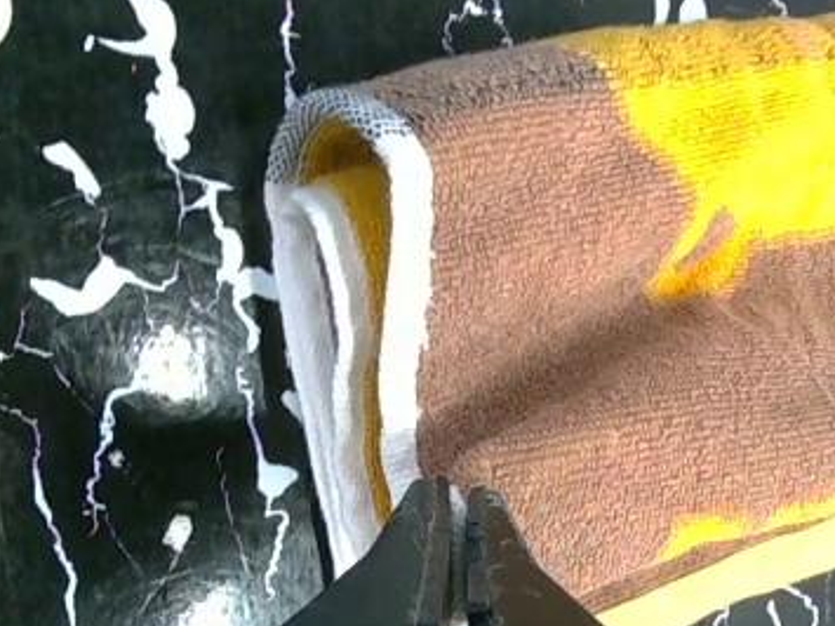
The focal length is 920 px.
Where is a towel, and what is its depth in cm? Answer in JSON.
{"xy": [765, 297], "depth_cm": 19.9}
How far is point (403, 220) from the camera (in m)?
0.142
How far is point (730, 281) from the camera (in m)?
0.198
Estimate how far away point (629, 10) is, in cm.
21.1
